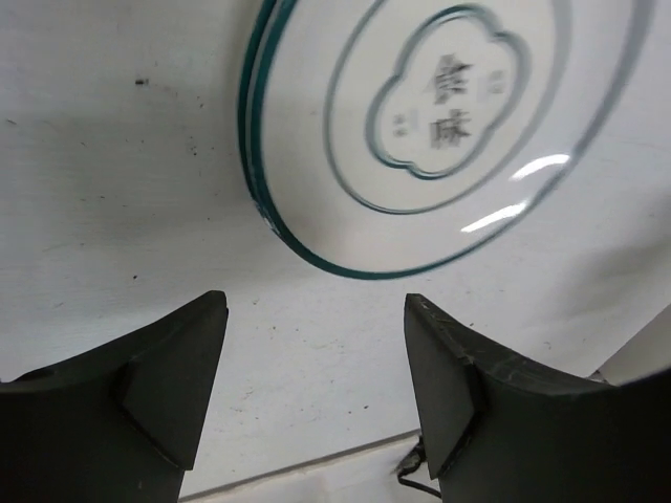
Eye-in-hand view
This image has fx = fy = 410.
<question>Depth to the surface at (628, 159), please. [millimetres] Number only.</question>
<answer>290</answer>
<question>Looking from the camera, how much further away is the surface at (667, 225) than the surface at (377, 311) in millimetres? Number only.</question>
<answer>91</answer>
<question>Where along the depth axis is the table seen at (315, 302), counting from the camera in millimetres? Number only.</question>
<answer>263</answer>
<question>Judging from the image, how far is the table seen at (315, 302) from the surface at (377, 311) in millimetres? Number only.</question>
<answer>58</answer>
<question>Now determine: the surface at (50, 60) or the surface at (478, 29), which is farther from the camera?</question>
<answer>surface at (478, 29)</answer>
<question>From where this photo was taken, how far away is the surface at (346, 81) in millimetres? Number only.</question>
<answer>171</answer>
